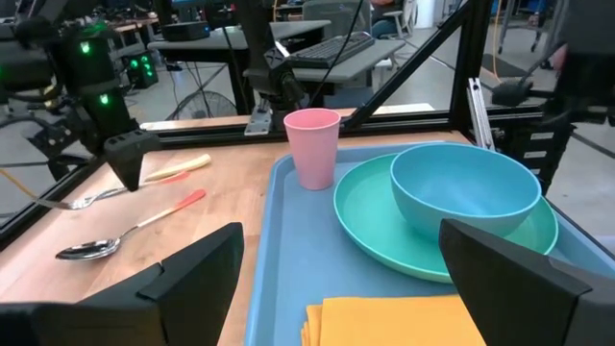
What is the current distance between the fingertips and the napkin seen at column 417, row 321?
The fingertips are 0.220 metres from the napkin.
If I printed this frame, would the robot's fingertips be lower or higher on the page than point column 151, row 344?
In the frame, the robot's fingertips appear higher than point column 151, row 344.
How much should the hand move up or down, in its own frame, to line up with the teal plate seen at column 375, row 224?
Go 0.142 metres down.
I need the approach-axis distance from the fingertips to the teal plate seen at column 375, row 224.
0.264 metres.
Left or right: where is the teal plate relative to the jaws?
My answer: right.
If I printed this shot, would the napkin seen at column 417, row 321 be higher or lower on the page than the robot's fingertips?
The napkin seen at column 417, row 321 is lower in the shot.
